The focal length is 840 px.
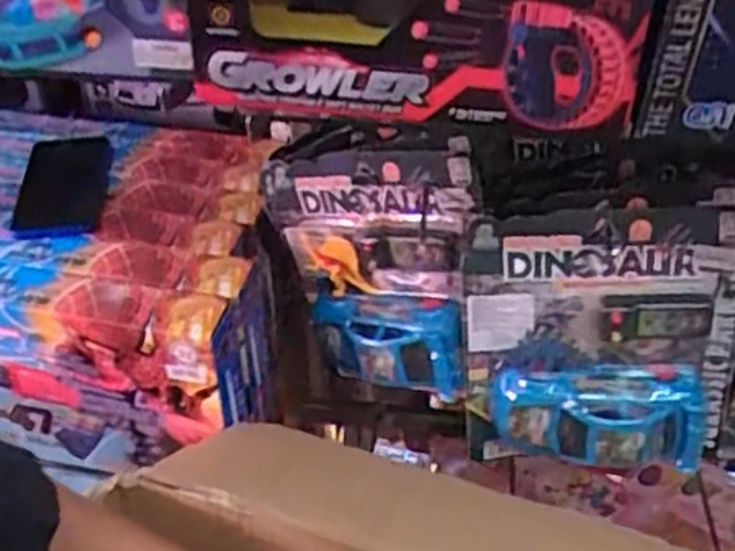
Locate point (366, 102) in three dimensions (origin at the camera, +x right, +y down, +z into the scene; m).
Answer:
(-0.001, -0.100, 0.483)

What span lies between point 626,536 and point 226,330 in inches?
13.57

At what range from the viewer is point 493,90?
0.46 m

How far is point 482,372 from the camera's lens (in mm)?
659

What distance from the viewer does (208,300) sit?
2.182 ft

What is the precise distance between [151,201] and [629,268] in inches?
16.92

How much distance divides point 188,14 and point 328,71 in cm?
8.6

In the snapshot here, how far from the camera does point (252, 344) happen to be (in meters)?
0.72

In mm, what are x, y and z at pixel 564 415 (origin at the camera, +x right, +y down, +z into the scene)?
(146, 104, 622)

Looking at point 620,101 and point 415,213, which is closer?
point 620,101

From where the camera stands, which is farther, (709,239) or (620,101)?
(709,239)

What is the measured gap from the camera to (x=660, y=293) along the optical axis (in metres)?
0.60

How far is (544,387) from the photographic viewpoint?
63.5 centimetres

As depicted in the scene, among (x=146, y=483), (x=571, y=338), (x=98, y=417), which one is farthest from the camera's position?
(x=98, y=417)

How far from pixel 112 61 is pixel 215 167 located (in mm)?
304

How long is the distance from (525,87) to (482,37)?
0.120 ft

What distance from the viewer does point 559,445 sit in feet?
2.10

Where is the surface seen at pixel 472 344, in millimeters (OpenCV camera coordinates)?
(81, 53, 648)

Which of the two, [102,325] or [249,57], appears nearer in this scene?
[249,57]

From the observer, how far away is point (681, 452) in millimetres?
617

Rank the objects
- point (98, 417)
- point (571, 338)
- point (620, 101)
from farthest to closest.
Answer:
point (98, 417) > point (571, 338) > point (620, 101)

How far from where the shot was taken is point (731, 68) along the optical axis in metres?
0.43

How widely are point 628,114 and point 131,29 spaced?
11.59 inches
